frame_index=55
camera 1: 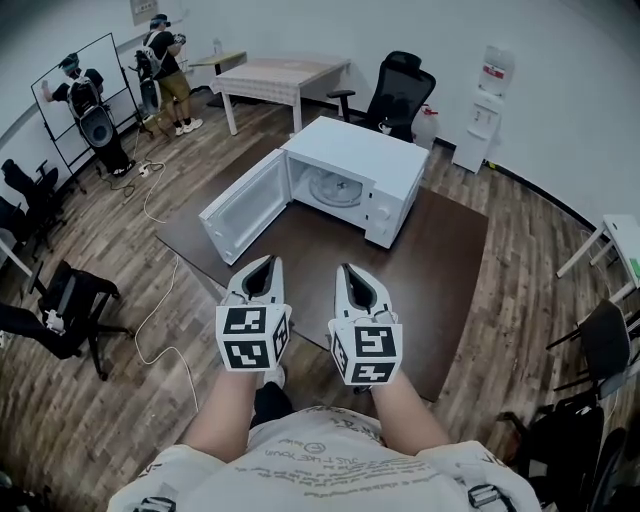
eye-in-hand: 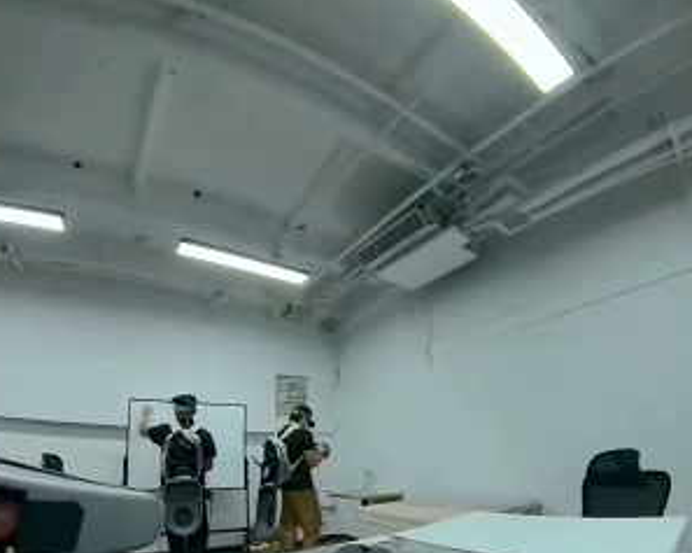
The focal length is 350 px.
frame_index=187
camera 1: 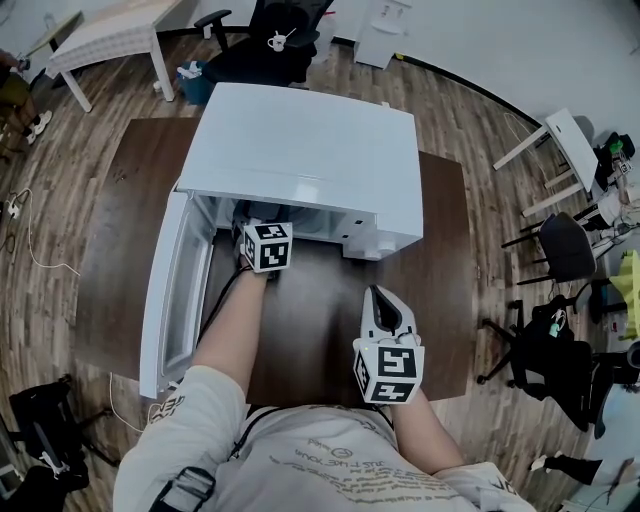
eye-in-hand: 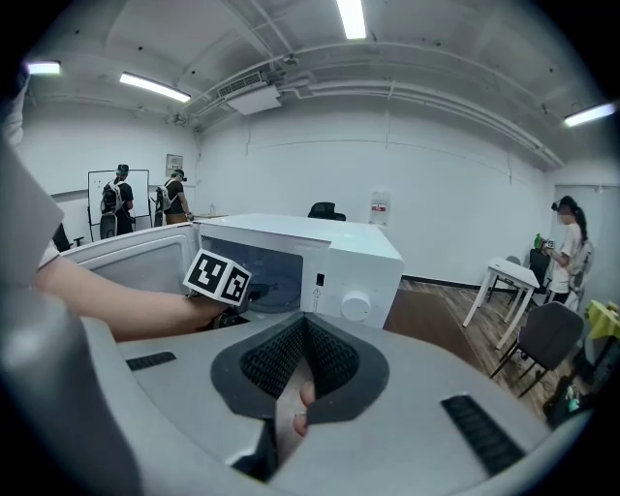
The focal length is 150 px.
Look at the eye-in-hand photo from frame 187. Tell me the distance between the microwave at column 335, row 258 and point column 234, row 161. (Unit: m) 3.52 m
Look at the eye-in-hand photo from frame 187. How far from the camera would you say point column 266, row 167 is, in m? 2.53 m
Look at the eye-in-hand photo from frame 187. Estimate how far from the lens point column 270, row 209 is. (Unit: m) 2.69 m
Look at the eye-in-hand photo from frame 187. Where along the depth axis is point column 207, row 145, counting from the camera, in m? 2.91 m
